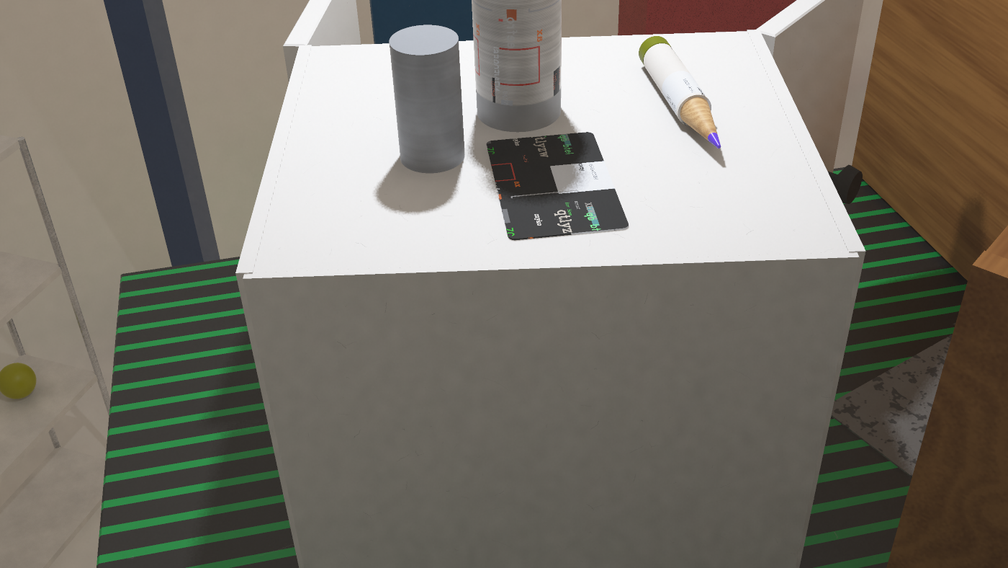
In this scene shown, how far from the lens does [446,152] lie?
1.737 feet

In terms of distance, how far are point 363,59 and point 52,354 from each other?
1782mm

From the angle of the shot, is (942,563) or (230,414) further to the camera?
(230,414)

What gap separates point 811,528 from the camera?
72.3cm

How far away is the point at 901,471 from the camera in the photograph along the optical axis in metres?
0.760

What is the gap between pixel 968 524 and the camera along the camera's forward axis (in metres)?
0.574

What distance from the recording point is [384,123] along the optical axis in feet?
1.883

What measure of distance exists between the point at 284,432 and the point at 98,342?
1.840 meters

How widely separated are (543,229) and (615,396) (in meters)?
0.087

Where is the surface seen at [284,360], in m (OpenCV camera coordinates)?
(-0.098, 0.034, 0.499)

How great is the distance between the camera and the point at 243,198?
2.631 metres

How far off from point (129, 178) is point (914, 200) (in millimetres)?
2166

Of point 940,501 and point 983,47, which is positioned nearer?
point 940,501

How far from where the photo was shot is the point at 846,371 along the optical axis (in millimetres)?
841

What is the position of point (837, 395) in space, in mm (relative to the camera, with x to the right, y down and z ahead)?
(245, 82, 821)

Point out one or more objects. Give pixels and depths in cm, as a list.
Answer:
- marker (678, 87): 56.3 cm
- cylinder (428, 97): 51.0 cm

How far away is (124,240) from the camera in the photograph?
2.506 meters

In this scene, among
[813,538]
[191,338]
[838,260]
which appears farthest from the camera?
[191,338]
